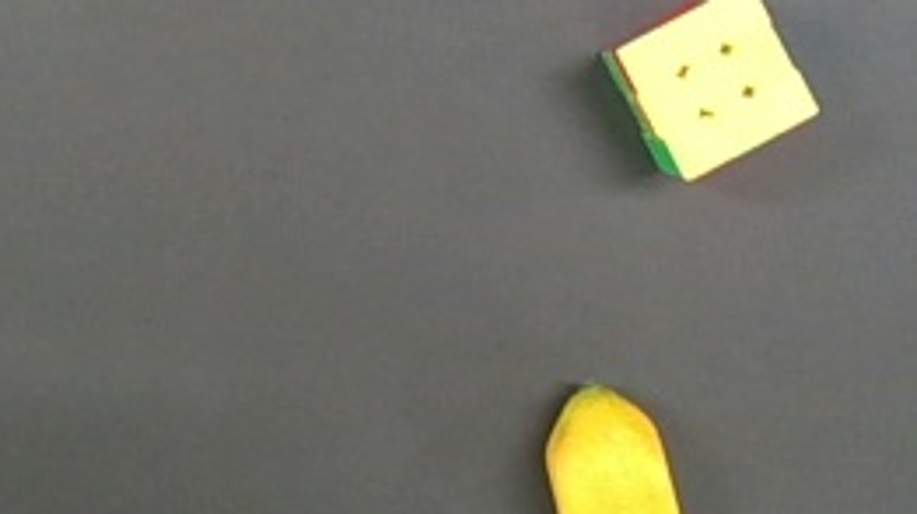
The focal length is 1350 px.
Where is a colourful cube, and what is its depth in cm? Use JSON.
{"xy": [715, 89], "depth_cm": 50.0}
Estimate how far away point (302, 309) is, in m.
0.557
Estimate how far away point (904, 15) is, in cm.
54.5
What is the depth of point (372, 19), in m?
0.551
